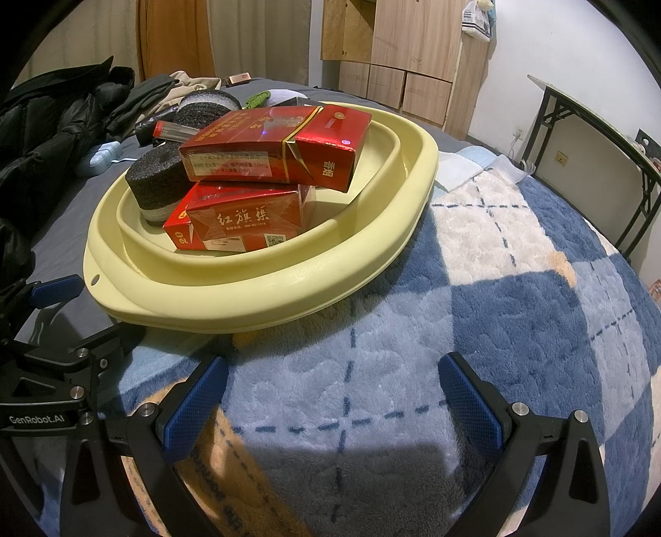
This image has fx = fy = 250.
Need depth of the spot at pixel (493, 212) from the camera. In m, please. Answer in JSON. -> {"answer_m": 0.157}
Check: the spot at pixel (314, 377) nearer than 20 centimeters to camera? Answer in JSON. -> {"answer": true}
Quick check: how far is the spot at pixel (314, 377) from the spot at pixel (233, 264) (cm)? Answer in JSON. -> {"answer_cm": 5.8}
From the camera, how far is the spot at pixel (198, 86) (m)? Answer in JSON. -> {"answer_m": 0.375}
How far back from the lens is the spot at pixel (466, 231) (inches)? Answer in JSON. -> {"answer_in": 5.8}
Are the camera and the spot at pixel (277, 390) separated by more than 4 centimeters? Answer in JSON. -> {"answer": true}
